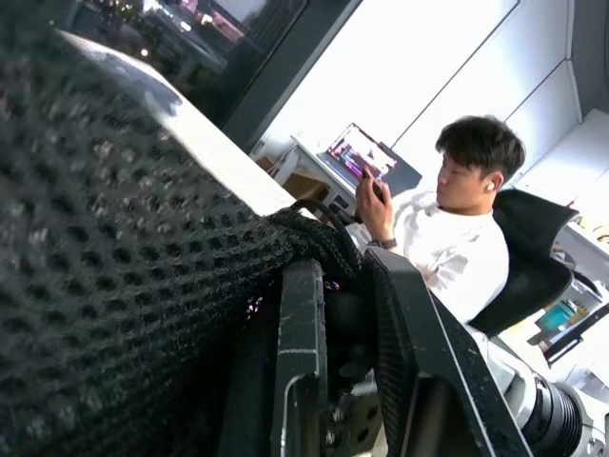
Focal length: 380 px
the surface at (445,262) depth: 35 inches
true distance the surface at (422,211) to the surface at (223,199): 37 inches
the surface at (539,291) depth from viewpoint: 34 inches
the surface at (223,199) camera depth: 3 inches
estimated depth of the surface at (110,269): 2 inches
